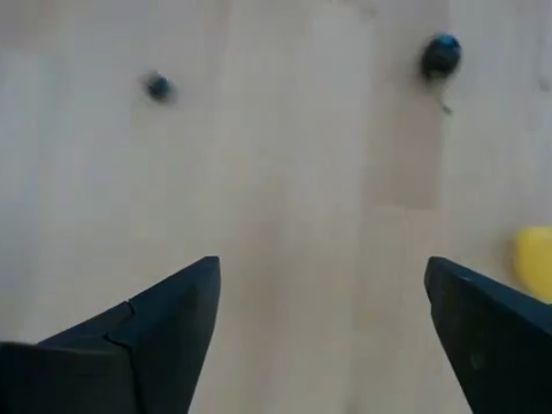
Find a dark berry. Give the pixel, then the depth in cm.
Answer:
(441, 56), 21.7 cm

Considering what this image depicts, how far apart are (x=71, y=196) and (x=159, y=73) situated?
0.303 ft

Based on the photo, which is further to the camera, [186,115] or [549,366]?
[186,115]

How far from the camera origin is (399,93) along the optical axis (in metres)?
0.23

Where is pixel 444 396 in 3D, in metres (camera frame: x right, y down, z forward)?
(0.095, 0.107, 0.206)

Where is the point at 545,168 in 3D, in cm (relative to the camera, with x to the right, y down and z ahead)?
(16.6, -2.4, 22.5)

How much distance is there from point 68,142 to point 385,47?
206 mm

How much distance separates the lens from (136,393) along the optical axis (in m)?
0.07

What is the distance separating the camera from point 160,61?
23.5 centimetres

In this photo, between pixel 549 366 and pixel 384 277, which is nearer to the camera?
pixel 549 366

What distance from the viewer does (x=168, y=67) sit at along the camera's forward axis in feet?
0.77

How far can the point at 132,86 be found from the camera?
23.3cm

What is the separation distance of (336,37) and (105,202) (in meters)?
0.18

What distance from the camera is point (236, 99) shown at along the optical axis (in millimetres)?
232

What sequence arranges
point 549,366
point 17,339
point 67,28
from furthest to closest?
point 67,28 > point 17,339 > point 549,366

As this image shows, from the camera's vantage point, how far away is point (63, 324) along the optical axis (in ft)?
0.69

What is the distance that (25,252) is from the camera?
218mm

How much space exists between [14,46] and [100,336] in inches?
9.96
